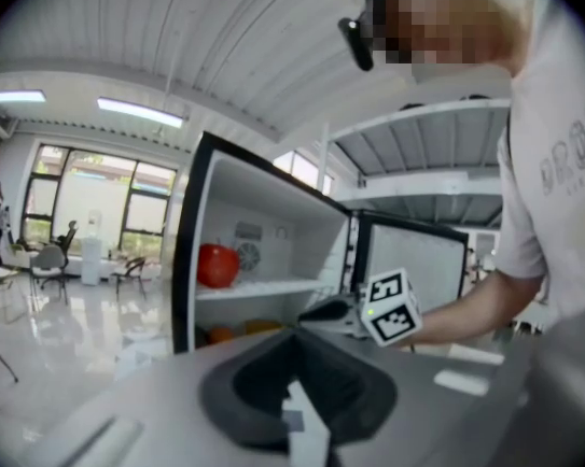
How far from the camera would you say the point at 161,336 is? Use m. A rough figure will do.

Depth: 0.38 m.

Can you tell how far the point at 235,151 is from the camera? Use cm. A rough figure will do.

The point at 235,151 sits about 22 cm away.

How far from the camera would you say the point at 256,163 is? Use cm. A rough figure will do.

Somewhere near 24 cm.

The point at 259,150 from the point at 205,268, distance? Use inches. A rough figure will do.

roughly 118 in

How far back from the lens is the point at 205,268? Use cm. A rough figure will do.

Estimated at 23 cm.

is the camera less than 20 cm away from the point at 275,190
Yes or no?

No.

